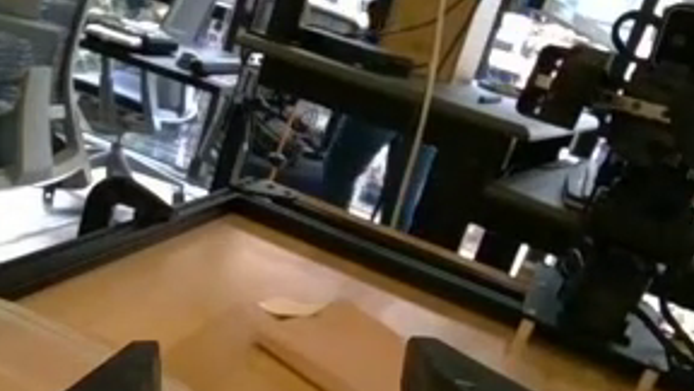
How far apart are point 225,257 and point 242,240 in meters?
0.060

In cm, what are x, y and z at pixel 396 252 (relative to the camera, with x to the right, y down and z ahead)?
(4.7, 6.0, 83.5)

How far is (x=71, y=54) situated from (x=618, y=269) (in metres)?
1.445

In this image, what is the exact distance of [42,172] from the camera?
1719 mm

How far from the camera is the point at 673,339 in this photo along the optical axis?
2.557 ft

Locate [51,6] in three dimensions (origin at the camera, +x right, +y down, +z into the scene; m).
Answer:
(-0.652, -0.421, 1.658)

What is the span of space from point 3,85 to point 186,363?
133.2 cm

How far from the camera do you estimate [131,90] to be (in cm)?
301.2

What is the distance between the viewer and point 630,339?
757 millimetres

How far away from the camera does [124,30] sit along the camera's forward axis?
7.404 ft

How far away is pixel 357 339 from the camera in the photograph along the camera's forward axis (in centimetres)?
59.5

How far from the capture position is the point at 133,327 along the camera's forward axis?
1.659ft

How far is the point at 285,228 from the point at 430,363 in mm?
716

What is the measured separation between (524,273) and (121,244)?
1.559 feet

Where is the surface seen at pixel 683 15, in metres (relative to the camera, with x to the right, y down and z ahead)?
(0.237, -0.129, 0.630)

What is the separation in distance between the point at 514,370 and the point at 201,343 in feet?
0.888

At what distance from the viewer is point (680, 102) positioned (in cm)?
59.9

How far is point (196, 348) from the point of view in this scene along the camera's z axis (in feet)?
1.662
